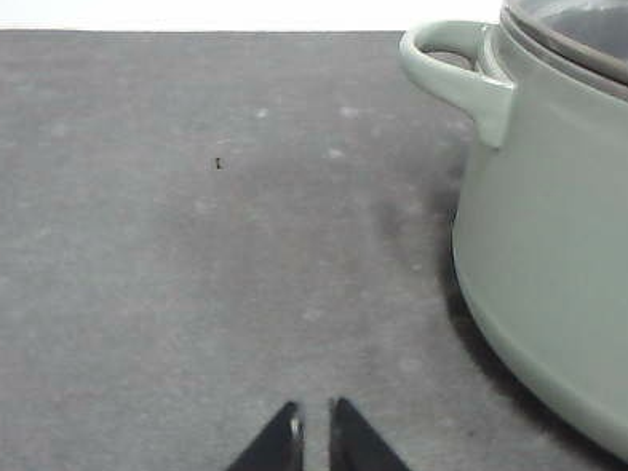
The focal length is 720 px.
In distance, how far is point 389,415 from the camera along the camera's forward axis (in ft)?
0.937

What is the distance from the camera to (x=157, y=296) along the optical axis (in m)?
0.351

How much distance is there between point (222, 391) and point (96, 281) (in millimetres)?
104

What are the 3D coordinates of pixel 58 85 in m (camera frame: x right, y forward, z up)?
(-0.204, 0.589, 0.120)

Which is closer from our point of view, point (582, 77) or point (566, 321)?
point (582, 77)

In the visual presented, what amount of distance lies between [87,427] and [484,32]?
0.220 m

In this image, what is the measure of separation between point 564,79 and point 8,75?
0.511 meters

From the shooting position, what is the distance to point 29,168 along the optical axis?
464 millimetres

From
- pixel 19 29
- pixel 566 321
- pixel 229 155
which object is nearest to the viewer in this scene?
pixel 566 321

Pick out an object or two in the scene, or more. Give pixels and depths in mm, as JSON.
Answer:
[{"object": "steamer", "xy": [611, 297], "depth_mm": 222}]

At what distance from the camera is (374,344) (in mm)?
323

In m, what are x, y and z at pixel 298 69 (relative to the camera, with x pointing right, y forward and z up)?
(-0.014, 0.635, 0.145)

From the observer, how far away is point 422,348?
0.320 m

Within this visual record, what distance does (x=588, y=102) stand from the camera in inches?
8.46

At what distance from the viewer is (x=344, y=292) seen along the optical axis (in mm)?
356

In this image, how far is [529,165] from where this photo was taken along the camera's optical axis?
0.245 meters

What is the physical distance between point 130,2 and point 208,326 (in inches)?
18.68

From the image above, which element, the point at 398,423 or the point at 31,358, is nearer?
the point at 398,423
